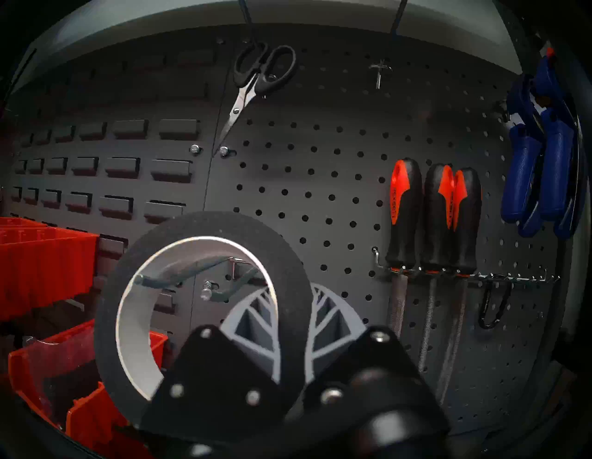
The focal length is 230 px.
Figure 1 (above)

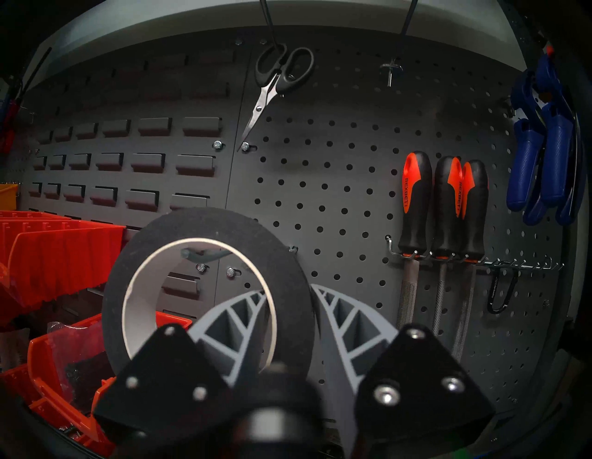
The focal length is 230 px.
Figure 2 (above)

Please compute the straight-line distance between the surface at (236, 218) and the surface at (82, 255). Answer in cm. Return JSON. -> {"answer_cm": 23.1}
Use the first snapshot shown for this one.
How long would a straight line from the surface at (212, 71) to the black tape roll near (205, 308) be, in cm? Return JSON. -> {"answer_cm": 28.4}
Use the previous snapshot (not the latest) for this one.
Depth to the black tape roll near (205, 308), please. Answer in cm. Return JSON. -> {"answer_cm": 24.4}
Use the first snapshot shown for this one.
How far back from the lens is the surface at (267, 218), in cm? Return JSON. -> {"answer_cm": 24.3}
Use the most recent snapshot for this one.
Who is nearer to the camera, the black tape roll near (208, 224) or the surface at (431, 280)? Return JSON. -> {"answer": "black tape roll near (208, 224)"}
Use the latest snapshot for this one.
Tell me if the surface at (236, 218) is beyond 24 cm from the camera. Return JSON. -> {"answer": false}
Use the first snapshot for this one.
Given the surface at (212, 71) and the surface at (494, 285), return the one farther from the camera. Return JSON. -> {"answer": "surface at (212, 71)"}
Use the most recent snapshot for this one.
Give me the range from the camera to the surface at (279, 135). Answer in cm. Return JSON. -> {"answer_cm": 26.4}
